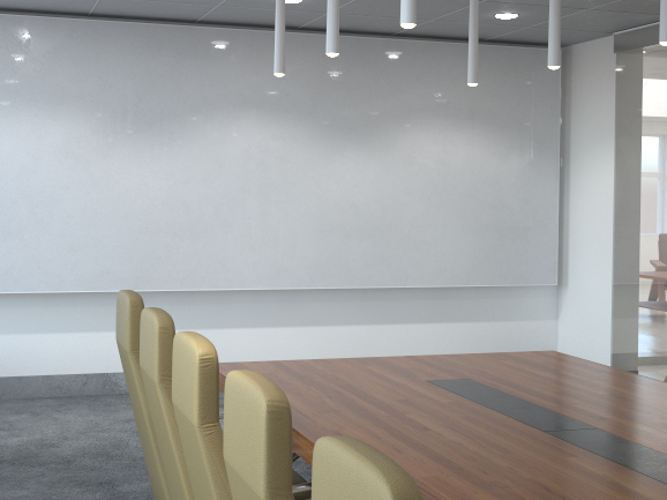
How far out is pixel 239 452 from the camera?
9.00 feet

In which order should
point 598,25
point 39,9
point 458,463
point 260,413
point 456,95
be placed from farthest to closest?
point 456,95 > point 598,25 > point 39,9 > point 458,463 > point 260,413

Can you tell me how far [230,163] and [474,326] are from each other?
3.15 meters

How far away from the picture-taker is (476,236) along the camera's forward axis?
10.5 metres

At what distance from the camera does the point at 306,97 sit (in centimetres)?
982

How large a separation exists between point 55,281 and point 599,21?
5.46 metres

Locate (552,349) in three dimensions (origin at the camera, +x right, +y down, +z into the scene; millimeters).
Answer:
(2337, 1057, 11099)

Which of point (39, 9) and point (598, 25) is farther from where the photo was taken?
point (598, 25)

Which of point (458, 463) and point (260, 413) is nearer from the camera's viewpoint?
point (260, 413)

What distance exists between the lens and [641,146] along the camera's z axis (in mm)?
9650

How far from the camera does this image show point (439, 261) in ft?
34.0

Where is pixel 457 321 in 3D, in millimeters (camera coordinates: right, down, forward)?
(1284, 738, 10710)

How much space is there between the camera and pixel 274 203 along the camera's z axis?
977 cm

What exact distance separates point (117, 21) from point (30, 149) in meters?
1.40

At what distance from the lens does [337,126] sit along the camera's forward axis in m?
9.94

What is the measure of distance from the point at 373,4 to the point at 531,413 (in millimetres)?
4744

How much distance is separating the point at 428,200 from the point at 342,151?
1036mm

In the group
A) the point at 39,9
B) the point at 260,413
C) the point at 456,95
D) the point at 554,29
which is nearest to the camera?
the point at 260,413

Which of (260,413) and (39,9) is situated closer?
(260,413)

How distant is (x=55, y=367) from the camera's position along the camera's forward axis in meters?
9.38

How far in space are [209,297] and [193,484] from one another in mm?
6164

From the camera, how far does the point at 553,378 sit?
18.8 ft

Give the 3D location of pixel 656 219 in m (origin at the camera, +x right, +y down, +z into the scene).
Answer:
(2.94, -0.28, 9.45)
